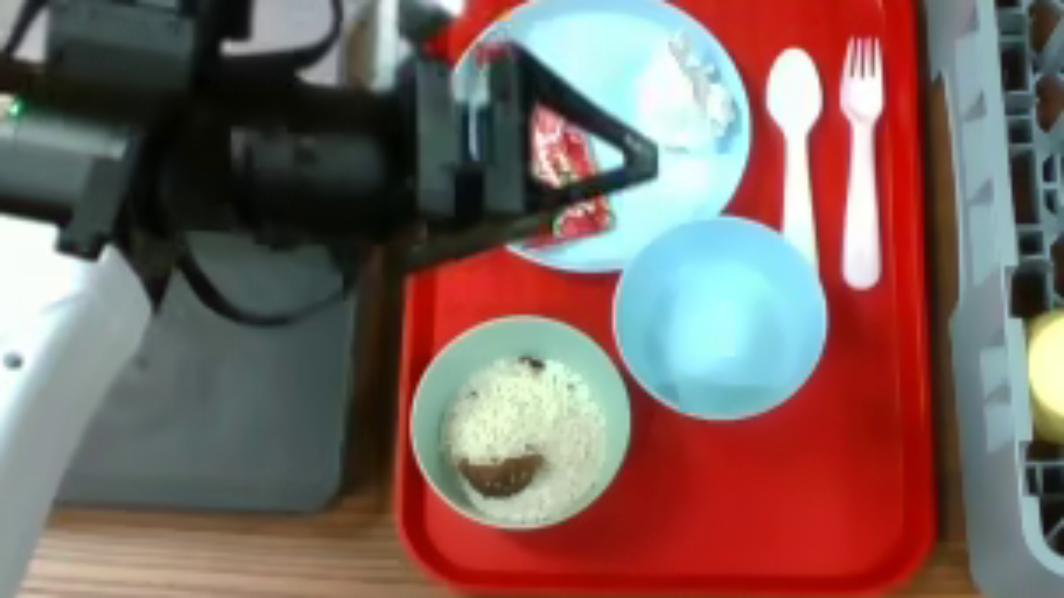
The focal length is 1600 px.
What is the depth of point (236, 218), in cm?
59.3
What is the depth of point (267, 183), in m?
0.57
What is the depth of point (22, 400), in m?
0.44
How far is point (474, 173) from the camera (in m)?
0.57
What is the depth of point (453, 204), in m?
0.58
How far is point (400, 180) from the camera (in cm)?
58.3
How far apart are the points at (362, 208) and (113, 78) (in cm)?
12.1
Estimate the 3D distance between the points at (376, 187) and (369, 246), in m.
0.03
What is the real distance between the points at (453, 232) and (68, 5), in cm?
15.0
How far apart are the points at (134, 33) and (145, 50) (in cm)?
0.7
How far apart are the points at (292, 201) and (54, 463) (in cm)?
14.4
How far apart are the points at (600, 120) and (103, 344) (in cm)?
20.8
